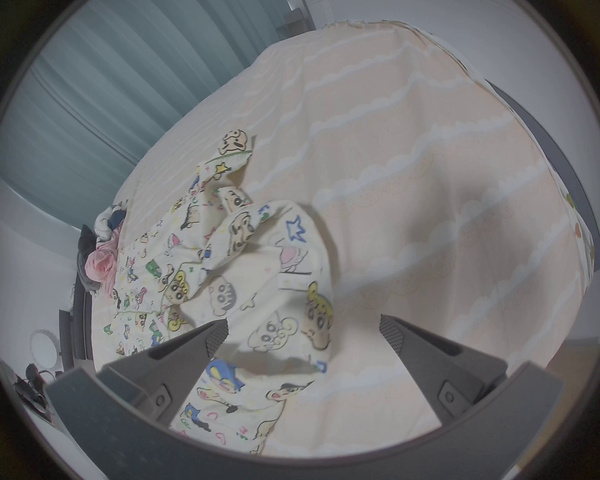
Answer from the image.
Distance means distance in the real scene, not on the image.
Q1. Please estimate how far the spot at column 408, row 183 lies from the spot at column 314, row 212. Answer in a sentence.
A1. The distance is about 8.7 cm.

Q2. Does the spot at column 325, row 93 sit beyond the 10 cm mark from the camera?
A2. Yep.

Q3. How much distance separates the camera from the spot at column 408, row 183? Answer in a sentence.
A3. It's roughly 11.7 cm from the lens.

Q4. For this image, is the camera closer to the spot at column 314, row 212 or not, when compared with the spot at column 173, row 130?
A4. Yep.

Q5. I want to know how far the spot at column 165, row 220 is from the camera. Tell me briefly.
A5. Roughly 26.0 cm.

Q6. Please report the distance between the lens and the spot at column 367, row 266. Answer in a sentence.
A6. The spot at column 367, row 266 sits about 12.0 cm away.

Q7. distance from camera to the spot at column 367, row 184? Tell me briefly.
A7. 13.1 cm, roughly.

